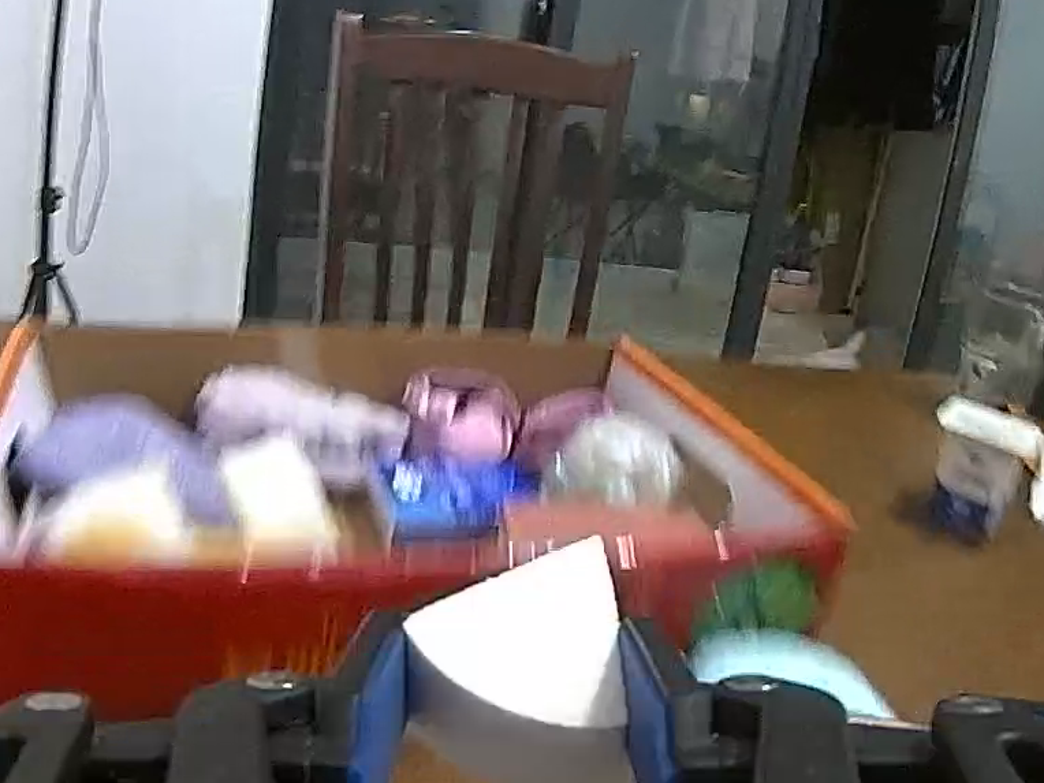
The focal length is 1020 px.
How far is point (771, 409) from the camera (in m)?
0.722
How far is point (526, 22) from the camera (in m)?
2.079
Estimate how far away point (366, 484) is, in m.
0.476
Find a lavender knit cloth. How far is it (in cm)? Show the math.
Position in the image: (351, 433)
Edges: (199, 390), (392, 459)
Apparent span = √((392 - 199)² + (459 - 390)²) = 205 px
Actual span ≈ 9.8 cm
Depth = focal length × actual span / apparent span = 1020 × 9.8 / 205 = 48.8 cm
